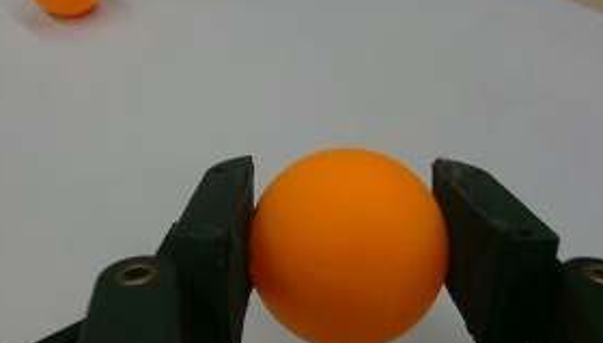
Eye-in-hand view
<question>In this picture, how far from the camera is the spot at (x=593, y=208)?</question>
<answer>Around 21.1 cm.</answer>
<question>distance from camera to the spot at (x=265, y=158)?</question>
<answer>I'd estimate 21.1 cm.</answer>
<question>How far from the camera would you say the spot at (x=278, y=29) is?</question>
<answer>27.9 cm or so.</answer>
